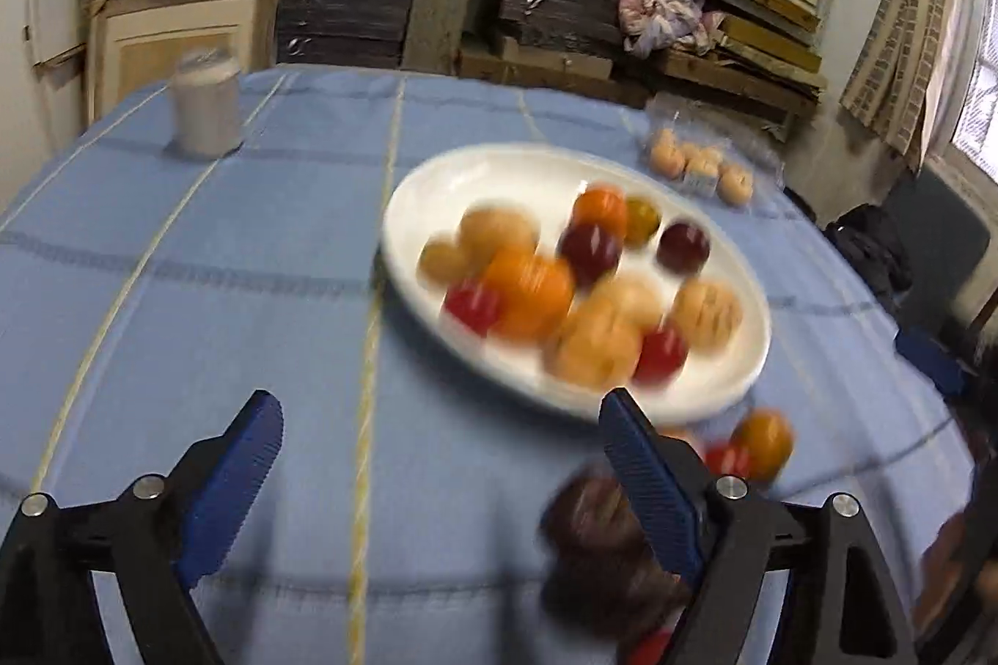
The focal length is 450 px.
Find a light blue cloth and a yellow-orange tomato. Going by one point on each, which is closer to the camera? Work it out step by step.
Light blue cloth: at (250, 294), depth ≈ 24.3 cm
Yellow-orange tomato: at (535, 284), depth ≈ 21.4 cm
Comparison: 21.4 < 24.3
Closer: yellow-orange tomato
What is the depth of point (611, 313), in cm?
20.7
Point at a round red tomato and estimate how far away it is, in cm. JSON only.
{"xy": [666, 350], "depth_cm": 20.4}
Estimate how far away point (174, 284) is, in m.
0.238
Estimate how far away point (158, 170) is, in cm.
33.1
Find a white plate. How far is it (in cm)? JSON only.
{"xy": [540, 178], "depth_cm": 36.0}
